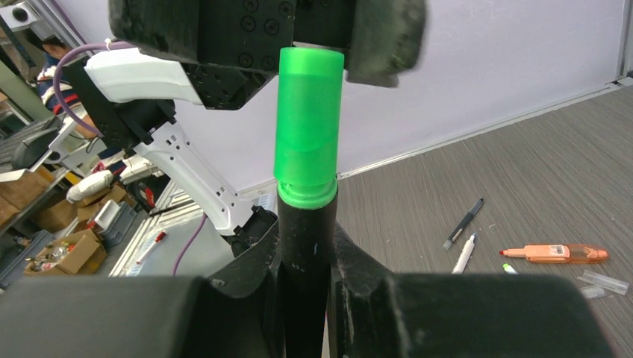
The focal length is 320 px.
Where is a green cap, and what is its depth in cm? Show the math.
Pixel: (310, 66)
Edges: (304, 208), (312, 49)
Size in pixels = √((312 − 304)² + (208 − 49)²) = 159 px
Real size ≈ 3.6 cm
Distance from the camera = focal length × real size ÷ size in pixels = 320 × 3.6 ÷ 159 = 7.2 cm
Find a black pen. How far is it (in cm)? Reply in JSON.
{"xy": [471, 212], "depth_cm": 53.1}
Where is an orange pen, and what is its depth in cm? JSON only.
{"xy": [570, 253], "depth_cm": 41.3}
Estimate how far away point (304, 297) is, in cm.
9.3
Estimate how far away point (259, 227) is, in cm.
54.0
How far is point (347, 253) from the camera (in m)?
0.098
